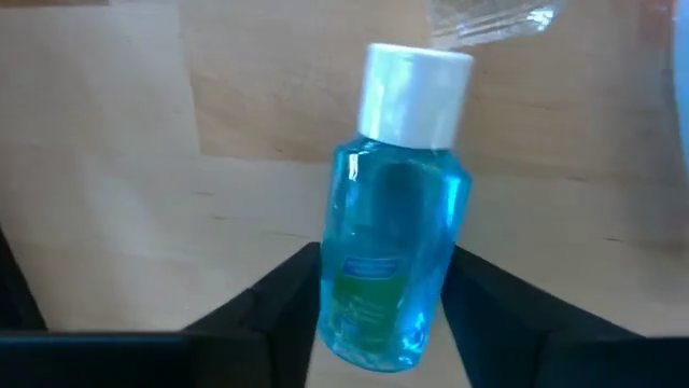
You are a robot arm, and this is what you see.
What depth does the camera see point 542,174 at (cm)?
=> 8.1 cm
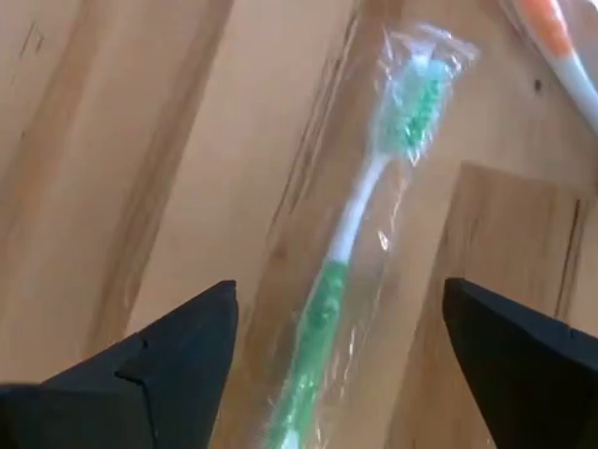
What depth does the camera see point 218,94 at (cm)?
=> 13.5 cm
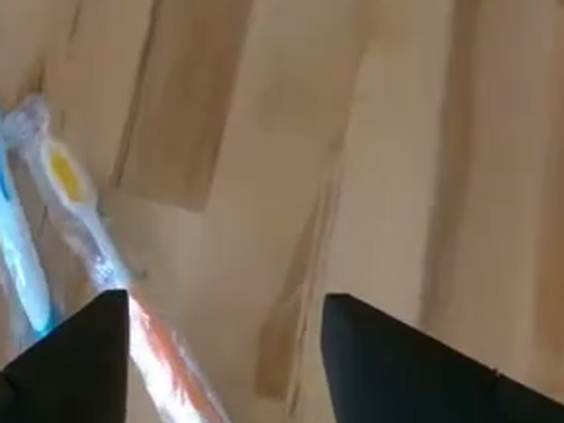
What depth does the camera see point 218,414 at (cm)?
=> 22.8 cm
